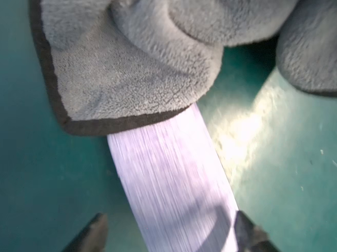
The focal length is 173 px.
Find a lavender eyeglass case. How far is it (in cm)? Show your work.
Location: (165, 169)
Endpoints: (132, 211), (225, 174)
Span in the image = √((225 - 132)² + (211 - 174)²) = 100 px
True span ≈ 6.0 cm
Distance from the camera = focal length × true span / span in the image = 173 × 6.0 / 100 = 10.4 cm
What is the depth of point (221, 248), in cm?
10.2
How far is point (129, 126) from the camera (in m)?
0.098
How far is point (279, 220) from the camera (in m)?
0.145
